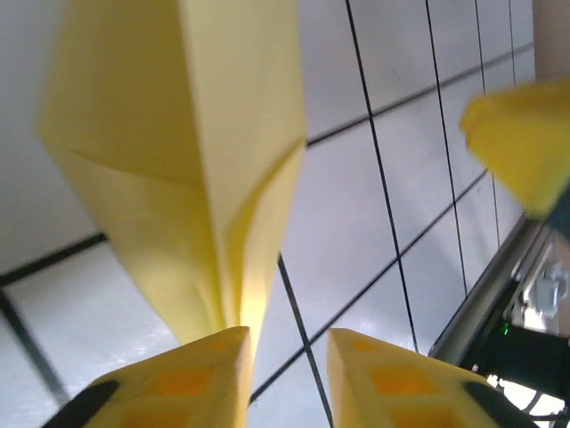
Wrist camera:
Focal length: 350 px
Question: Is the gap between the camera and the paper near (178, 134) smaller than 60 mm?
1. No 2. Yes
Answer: 1

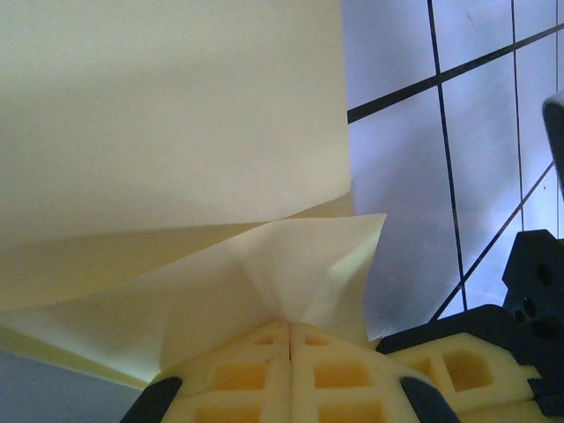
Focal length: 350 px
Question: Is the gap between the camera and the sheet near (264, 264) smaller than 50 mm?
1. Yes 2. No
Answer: 2

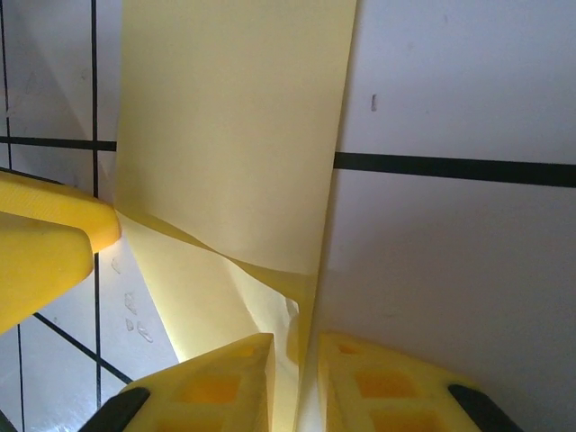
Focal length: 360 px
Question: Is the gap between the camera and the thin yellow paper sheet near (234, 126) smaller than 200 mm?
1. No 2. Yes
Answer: 2

